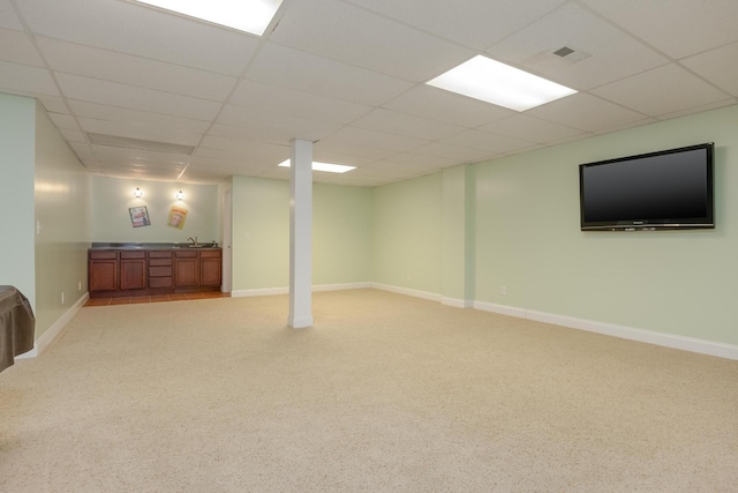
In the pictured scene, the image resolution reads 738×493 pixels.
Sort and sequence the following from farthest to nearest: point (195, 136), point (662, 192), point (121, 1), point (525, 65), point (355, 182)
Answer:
point (355, 182) > point (195, 136) > point (662, 192) > point (525, 65) > point (121, 1)

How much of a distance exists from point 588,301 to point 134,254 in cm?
767

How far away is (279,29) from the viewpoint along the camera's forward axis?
234 cm

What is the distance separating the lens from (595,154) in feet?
15.1

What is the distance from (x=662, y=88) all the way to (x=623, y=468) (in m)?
2.97

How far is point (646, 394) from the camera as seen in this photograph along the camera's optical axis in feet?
9.04

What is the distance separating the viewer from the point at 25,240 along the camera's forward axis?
11.3 ft

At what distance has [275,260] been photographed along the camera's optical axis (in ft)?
25.5

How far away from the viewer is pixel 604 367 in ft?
10.9

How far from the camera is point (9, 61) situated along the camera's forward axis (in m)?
2.75

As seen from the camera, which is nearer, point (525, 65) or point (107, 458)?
point (107, 458)

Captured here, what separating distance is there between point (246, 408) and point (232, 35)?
238cm

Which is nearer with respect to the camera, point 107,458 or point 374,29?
point 107,458

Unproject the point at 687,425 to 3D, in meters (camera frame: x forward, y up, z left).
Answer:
(2.29, -1.07, -1.91)

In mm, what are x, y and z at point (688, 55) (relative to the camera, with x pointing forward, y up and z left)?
(2629, 1308, -2200)

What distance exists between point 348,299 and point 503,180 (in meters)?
3.37

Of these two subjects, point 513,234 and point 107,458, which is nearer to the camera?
point 107,458

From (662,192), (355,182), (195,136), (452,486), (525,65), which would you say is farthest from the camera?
(355,182)

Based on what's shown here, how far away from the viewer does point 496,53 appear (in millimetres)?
2641

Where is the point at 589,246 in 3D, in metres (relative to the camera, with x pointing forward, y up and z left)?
(4.70, 0.00, -2.71)

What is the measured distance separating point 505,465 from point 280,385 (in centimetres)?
168

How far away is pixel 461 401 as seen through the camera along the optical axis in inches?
103

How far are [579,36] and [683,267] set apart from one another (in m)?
2.85
